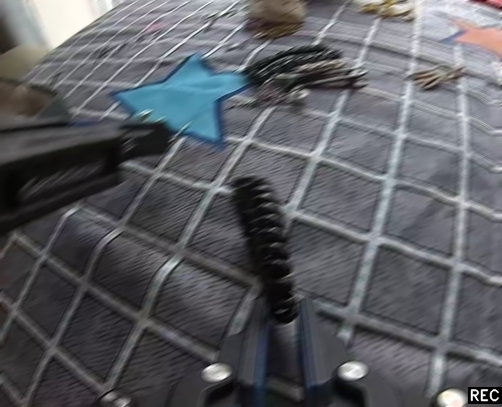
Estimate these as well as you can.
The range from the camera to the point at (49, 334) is 14.0 centimetres.
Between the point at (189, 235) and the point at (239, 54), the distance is 17.9 centimetres.
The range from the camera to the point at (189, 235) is 16.2 centimetres.
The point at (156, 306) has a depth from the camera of 14.2 centimetres.
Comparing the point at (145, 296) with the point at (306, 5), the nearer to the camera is the point at (145, 296).
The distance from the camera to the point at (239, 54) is 26.4 centimetres.
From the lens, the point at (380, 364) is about 11.1 centimetres away.
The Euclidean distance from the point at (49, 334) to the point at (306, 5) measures 38.6 centimetres.
